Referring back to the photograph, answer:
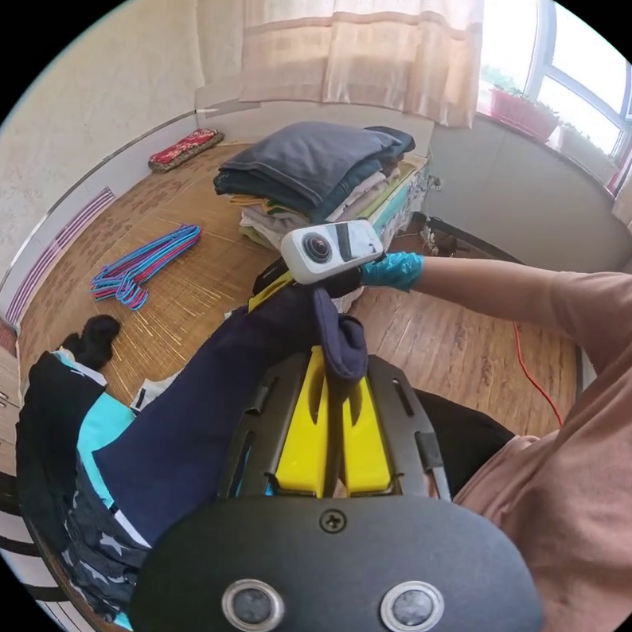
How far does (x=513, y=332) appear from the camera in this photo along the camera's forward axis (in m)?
1.008

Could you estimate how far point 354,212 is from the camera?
23.69 inches

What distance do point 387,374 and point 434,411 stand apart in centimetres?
27.5

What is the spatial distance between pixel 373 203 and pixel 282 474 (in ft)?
2.563

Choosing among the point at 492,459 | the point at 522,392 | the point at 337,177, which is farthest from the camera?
the point at 522,392

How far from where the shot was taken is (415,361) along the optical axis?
0.961 metres

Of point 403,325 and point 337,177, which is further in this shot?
point 403,325

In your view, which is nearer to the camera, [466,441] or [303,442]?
[303,442]

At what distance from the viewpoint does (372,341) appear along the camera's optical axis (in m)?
1.030

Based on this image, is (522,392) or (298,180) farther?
(522,392)

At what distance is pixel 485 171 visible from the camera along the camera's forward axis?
3.160 feet

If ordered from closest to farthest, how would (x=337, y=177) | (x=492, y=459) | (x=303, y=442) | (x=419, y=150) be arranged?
1. (x=303, y=442)
2. (x=492, y=459)
3. (x=337, y=177)
4. (x=419, y=150)

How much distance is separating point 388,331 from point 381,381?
1022mm

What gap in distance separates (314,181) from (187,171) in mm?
1399

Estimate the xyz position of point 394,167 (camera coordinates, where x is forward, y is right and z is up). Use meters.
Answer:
(0.712, 0.271, 0.562)

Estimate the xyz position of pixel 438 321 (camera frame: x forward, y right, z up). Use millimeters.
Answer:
(1073, 641, -18)

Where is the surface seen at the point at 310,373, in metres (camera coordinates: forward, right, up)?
(0.098, -0.003, -0.025)

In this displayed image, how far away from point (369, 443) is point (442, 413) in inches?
11.87

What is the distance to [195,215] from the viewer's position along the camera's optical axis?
32.32 inches

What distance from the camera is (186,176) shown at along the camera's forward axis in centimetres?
116.9

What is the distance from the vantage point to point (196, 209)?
2.786ft

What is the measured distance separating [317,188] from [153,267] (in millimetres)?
567

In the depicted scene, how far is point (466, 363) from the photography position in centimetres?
93.3
